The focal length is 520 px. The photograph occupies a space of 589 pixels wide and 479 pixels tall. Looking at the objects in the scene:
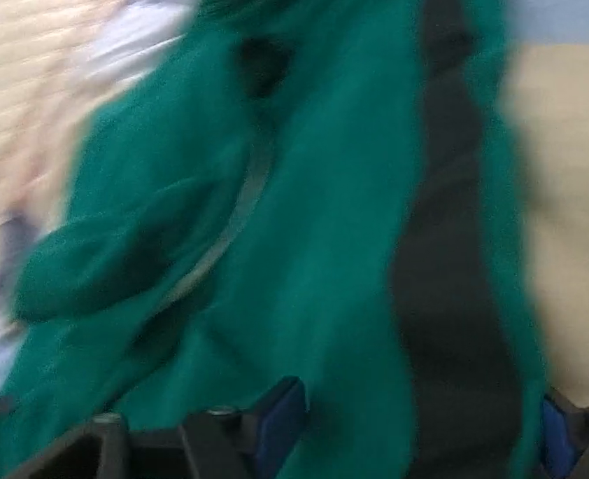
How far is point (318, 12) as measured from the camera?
1.033 ft

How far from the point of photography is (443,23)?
231 mm

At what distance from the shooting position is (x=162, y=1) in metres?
0.768

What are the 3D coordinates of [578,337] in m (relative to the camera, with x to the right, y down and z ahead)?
(0.087, 0.030, 0.142)

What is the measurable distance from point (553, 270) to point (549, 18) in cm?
13.6

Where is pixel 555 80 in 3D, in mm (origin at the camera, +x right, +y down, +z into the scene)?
(106, -69, 192)

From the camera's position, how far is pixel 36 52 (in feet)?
3.510

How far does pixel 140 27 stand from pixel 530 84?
69.5 centimetres

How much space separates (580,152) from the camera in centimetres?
16.7

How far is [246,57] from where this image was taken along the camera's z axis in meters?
0.324

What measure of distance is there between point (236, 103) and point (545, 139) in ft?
0.603

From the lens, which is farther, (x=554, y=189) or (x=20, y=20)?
(x=20, y=20)

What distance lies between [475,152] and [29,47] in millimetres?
1213

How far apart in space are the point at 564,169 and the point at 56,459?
0.178m

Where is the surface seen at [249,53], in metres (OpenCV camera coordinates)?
(-0.033, -0.120, 0.324)

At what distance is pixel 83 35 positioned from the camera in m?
1.124

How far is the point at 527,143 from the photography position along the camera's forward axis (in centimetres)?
18.7

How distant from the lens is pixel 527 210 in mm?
171

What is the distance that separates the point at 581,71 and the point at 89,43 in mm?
1203
